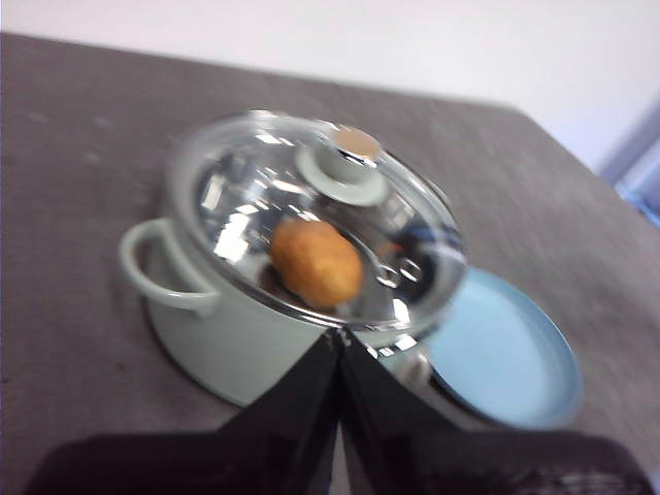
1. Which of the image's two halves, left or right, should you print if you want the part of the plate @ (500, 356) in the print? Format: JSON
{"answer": "right"}
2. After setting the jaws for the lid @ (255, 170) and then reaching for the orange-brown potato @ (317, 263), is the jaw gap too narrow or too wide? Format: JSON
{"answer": "too wide"}
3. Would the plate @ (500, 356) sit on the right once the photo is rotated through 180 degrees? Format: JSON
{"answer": "no"}
